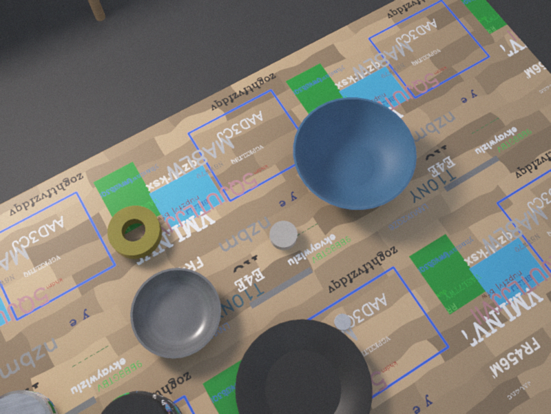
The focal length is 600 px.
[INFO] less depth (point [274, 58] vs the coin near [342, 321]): coin near [342, 321]
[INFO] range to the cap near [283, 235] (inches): 31.7
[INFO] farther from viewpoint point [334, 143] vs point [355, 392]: point [334, 143]
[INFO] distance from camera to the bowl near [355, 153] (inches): 33.8
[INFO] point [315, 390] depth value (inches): 29.4
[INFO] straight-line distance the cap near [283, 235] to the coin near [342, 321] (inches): 5.4
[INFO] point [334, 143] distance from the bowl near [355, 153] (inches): 1.3
